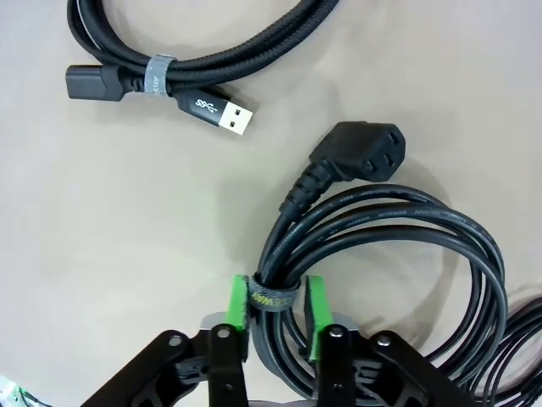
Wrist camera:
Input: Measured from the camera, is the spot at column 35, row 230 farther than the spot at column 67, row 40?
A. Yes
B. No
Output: A. Yes
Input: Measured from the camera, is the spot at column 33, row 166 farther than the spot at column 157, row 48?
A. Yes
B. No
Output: A. Yes
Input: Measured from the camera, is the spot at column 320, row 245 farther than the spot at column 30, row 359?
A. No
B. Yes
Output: A. No
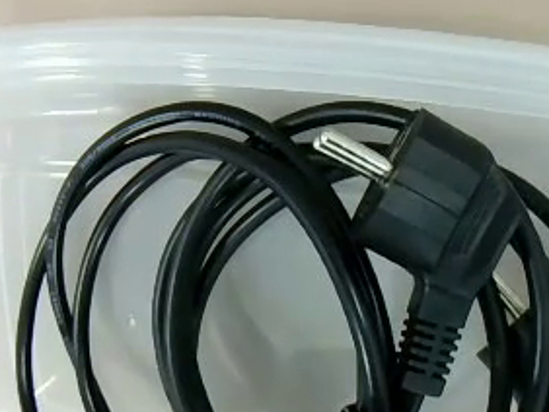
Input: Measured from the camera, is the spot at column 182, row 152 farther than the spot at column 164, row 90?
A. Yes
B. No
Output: B. No
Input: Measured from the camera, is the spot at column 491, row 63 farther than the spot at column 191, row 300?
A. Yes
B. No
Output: B. No
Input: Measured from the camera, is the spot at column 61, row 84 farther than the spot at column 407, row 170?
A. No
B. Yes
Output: B. Yes
